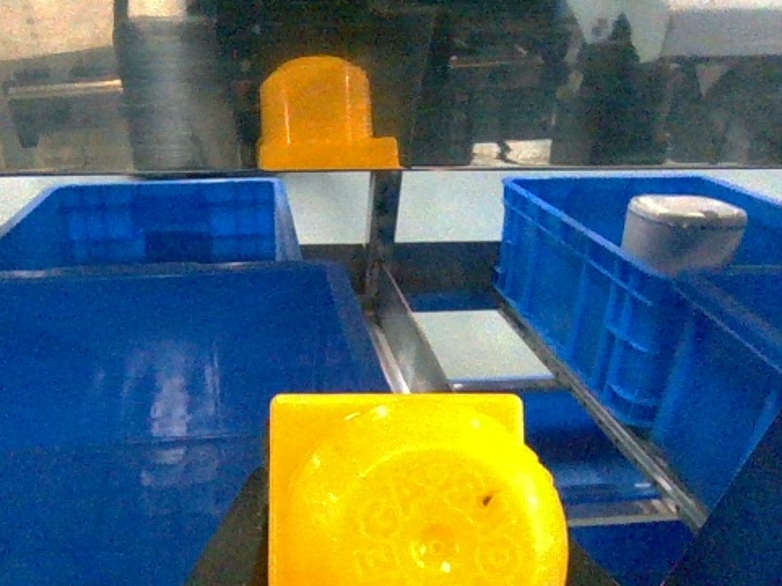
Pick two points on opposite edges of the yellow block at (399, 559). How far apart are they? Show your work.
True span ≈ 3.1 cm
Opposite edges: (270, 559), (566, 559)
Span in pixels = 566 − 270 = 296 px
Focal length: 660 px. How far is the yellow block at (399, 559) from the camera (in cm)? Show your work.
Distance = focal length × true span ÷ span in pixels = 660 × 3.1 ÷ 296 = 6.9 cm
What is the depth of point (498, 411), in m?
0.08
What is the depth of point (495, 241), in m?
1.02
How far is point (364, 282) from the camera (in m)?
0.96
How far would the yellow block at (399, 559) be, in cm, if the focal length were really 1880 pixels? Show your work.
Distance = focal length × true span ÷ span in pixels = 1880 × 3.1 ÷ 296 = 19.7 cm
